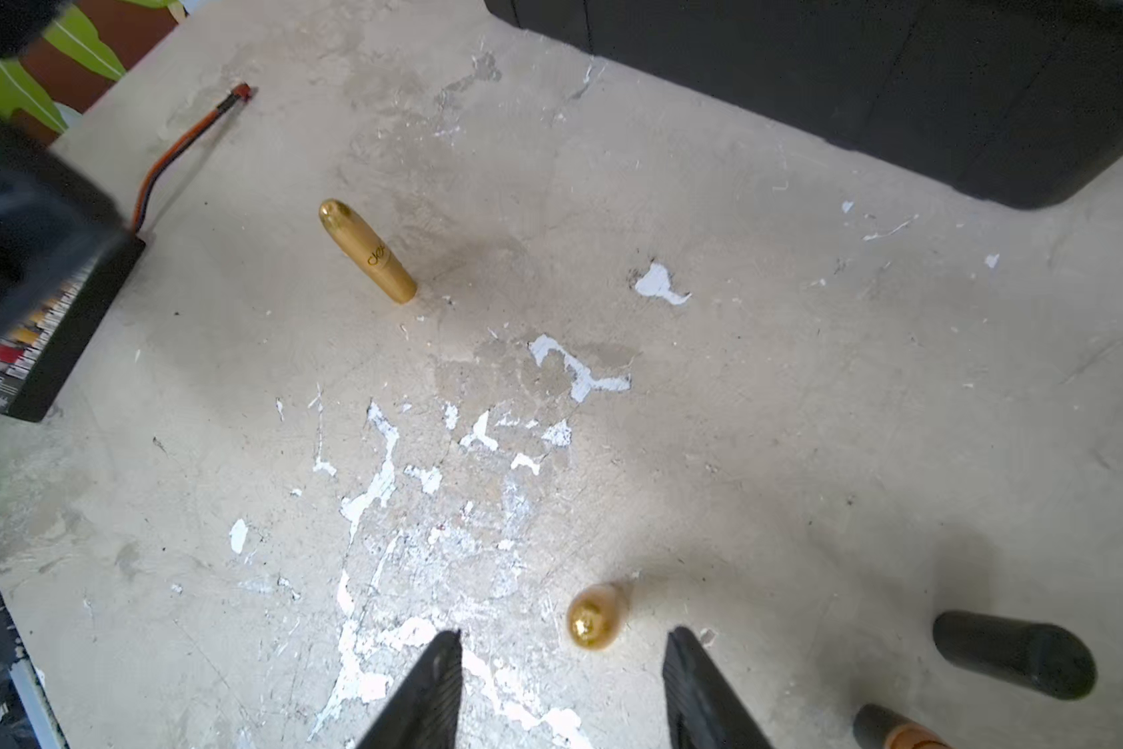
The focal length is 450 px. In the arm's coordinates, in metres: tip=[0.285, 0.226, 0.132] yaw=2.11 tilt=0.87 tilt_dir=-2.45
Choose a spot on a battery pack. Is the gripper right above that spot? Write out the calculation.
Battery pack: pixel (53, 332)
Going straight down, the gripper lands at: (590, 636)
Gap right in the picture ≈ -0.380 m
Gap up in the picture ≈ 0.168 m
Picture right, in the arm's axes = (cos(yaw), sin(yaw)) = (cos(2.11), sin(2.11)) = (-0.513, 0.858)
Picture up, in the arm's axes = (-sin(yaw), cos(yaw)) = (-0.858, -0.513)
Move = gap right * picture right + gap up * picture up = -0.380 * (-0.513, 0.858) + 0.168 * (-0.858, -0.513) = (0.051, -0.412) m
Target = tip + move = (0.285, 0.226) + (0.051, -0.412) = (0.336, -0.186) m
Distance to move = sqrt(0.051^2 + (-0.412)^2) = 0.415 m
Lined up (within 0.02 m)? 0.415 >= 0.02, so no
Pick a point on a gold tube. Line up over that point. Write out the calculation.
Gold tube: pixel (592, 617)
Going straight down, the gripper lands at: (590, 636)
Gap right in the picture ≈ 0.001 m
Gap up in the picture ≈ 0.005 m
Picture right, in the arm's axes = (cos(yaw), sin(yaw)) = (cos(2.11), sin(2.11)) = (-0.513, 0.858)
Picture up, in the arm's axes = (-sin(yaw), cos(yaw)) = (-0.858, -0.513)
Move = gap right * picture right + gap up * picture up = 0.001 * (-0.513, 0.858) + 0.005 * (-0.858, -0.513) = (-0.005, -0.002) m
Target = tip + move = (0.285, 0.226) + (-0.005, -0.002) = (0.280, 0.224) m
Distance to move = sqrt((-0.005)^2 + (-0.002)^2) = 0.005 m
Already lined up (within 0.02 m)? 0.005 < 0.02, so yes
